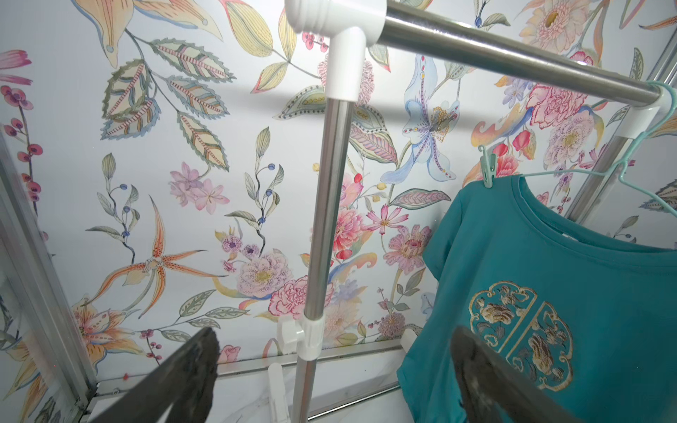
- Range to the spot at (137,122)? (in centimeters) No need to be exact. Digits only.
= 35
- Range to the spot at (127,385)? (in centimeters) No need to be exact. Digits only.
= 51
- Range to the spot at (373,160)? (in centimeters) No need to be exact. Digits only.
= 47
